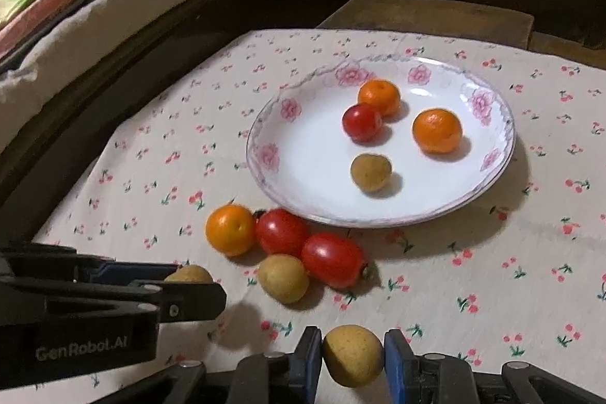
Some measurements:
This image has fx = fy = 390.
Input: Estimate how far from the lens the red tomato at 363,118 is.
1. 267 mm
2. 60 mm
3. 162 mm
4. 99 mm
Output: 1
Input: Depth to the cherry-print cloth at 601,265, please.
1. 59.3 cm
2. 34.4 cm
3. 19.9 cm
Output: 3
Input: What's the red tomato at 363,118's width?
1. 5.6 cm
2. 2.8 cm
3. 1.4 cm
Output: 2
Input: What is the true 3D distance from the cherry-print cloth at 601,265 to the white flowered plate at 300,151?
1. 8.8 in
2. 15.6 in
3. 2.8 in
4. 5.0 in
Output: 1
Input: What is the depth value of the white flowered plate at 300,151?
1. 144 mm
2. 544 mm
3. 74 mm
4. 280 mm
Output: 4
